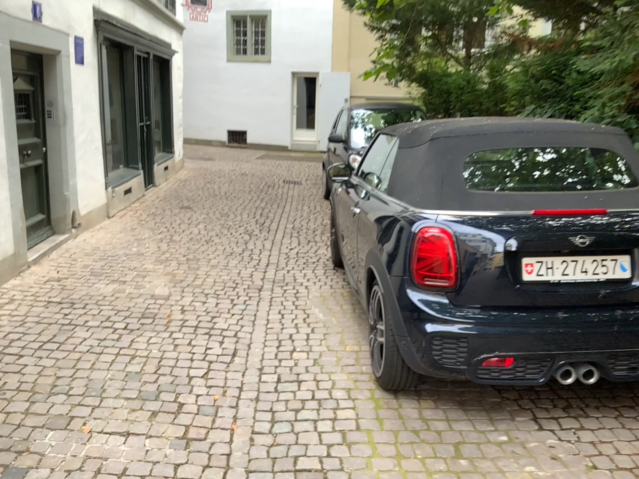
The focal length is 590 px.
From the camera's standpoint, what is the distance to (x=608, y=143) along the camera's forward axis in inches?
120

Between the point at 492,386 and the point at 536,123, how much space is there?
1.36 m

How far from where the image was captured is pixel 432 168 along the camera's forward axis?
320 centimetres

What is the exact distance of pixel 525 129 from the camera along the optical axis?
9.81ft

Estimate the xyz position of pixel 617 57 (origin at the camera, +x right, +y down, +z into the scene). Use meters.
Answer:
(2.05, -1.25, 4.13)

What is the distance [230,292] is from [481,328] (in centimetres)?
242

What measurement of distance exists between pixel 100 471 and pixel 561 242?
218 cm

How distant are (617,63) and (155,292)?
146 inches

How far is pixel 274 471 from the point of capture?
2.43m

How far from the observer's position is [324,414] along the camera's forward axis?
289cm

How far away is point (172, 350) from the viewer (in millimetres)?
3499

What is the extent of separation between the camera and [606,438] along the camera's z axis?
2.73 m

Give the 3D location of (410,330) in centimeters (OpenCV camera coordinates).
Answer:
(43, 44, 286)

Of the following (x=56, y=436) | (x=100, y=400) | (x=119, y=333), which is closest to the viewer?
(x=56, y=436)

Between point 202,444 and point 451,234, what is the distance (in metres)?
1.45

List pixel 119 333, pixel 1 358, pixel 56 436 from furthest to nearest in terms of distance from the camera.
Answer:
1. pixel 119 333
2. pixel 1 358
3. pixel 56 436

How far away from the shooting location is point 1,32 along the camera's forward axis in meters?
4.62

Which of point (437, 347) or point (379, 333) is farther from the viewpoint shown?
point (379, 333)

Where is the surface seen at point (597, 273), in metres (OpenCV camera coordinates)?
(1.24, 0.15, 2.68)

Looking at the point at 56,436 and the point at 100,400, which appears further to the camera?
the point at 100,400

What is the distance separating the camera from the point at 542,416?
9.57 ft

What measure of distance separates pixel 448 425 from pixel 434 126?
1.52 metres

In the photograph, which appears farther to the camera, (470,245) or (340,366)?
(340,366)
